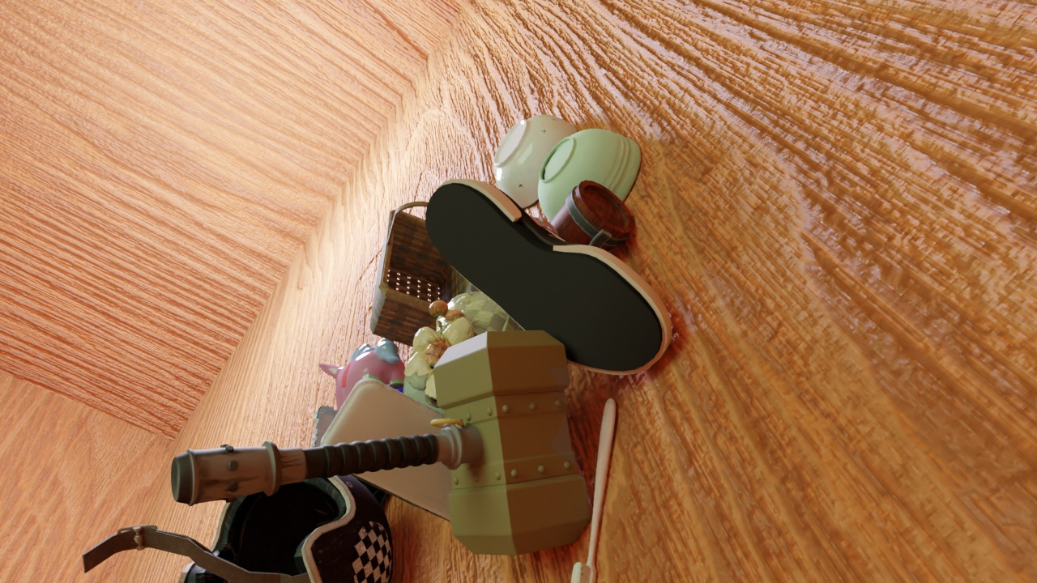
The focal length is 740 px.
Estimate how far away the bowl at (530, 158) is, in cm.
114.3
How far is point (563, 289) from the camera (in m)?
0.700
